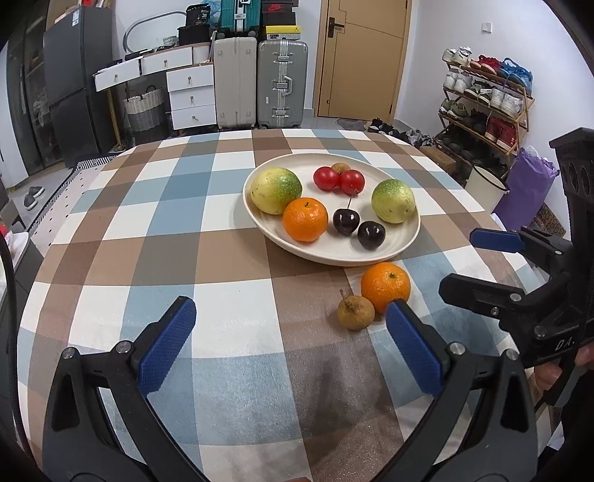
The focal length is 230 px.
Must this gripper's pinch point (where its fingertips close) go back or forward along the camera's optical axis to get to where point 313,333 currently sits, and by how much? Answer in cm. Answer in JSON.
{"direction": "forward", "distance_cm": 5.0}

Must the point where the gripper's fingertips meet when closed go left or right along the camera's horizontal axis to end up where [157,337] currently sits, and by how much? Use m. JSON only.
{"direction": "left", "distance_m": 0.050}

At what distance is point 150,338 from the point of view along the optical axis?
0.223ft

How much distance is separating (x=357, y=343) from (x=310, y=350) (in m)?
0.041

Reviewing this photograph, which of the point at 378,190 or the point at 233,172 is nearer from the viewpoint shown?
the point at 378,190

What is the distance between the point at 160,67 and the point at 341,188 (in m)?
1.932

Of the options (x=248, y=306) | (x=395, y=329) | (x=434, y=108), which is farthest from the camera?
(x=434, y=108)

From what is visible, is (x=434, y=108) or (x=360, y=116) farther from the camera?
(x=360, y=116)

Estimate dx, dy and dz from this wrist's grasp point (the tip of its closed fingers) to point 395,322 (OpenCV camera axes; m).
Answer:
(0.050, 0.008, -0.036)

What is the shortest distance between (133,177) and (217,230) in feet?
0.813

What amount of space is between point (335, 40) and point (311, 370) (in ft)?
8.589

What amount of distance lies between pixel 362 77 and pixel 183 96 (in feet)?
6.060

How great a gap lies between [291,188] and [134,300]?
20.8 cm

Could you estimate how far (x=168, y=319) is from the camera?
0.082m

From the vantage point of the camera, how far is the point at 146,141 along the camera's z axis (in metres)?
1.709

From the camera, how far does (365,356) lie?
0.539ft

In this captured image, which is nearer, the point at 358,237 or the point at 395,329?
the point at 395,329

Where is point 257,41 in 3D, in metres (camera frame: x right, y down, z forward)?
(-0.266, -1.538, 1.344)

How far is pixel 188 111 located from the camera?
1.591 metres

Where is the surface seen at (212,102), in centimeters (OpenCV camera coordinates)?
(-64.0, -106.9, 156.9)

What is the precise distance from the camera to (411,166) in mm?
443

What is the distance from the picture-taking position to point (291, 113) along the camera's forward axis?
1.708m

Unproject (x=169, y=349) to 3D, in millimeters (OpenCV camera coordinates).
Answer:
(-49, 48, 75)

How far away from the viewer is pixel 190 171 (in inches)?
14.27

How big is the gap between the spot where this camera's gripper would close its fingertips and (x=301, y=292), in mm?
83

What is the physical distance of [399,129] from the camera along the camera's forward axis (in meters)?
2.228

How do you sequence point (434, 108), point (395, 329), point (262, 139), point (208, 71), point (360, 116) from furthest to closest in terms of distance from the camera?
point (360, 116) → point (434, 108) → point (208, 71) → point (262, 139) → point (395, 329)
